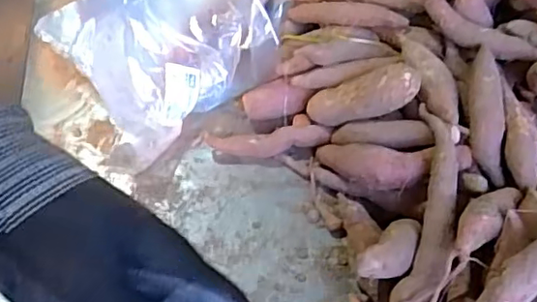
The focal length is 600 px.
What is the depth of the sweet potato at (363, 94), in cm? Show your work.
Endpoints: (311, 121), (419, 75)
Real size ≈ 11.2 cm
Apparent size = sqrt((419 - 311)^2 + (121 - 75)^2) = 117 px
Depth = focal length * real size / apparent size = 600 * 11.2 / 117 = 57.4 cm
